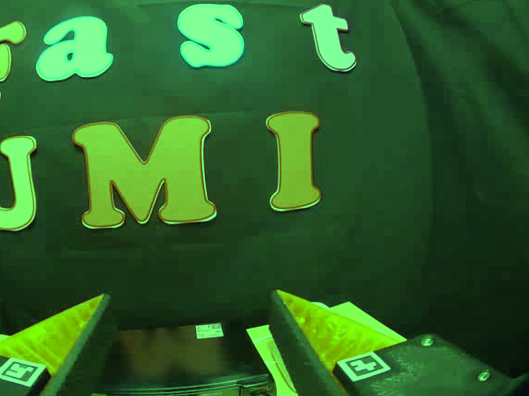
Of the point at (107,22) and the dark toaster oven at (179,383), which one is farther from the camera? The point at (107,22) sits farther back.
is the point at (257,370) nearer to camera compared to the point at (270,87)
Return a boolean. true
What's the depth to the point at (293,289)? Somewhere near 0.859 meters.
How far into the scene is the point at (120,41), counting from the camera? It's roughly 0.625 meters from the lens.
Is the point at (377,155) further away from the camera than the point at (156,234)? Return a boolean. true
